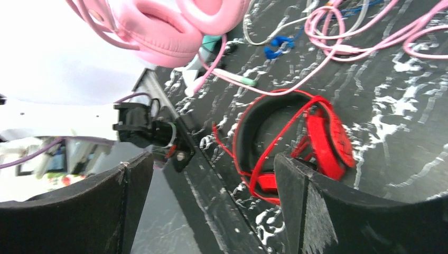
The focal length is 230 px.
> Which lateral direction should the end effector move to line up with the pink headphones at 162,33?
left
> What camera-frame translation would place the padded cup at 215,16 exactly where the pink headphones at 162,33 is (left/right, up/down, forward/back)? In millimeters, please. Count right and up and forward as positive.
-55, -26, -17
